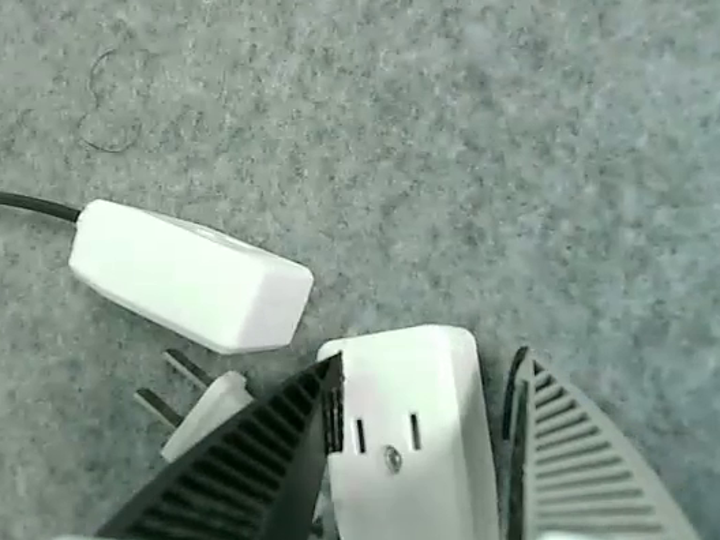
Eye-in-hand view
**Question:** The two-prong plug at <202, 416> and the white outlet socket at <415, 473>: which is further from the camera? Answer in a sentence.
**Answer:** Between the two-prong plug at <202, 416> and the white outlet socket at <415, 473>, the more distant from the lens is the two-prong plug.

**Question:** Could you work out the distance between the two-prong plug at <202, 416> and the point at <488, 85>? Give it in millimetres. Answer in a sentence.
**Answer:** The point at <488, 85> lies at a distance from the two-prong plug at <202, 416> of about 103 mm.

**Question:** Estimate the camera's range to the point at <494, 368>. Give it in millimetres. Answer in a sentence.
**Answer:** In this image, the depth of the point at <494, 368> is roughly 129 mm.

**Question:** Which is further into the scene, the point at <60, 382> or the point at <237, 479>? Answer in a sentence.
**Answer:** Looking at the point at <60, 382> and the point at <237, 479>, the one further back is the point at <60, 382>.

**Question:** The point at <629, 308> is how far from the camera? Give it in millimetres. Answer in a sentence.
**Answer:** The camera is separated from the point at <629, 308> by 122 mm.

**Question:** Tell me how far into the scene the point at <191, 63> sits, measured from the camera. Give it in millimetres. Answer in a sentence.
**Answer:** The distance from the camera to the point at <191, 63> is 167 mm.

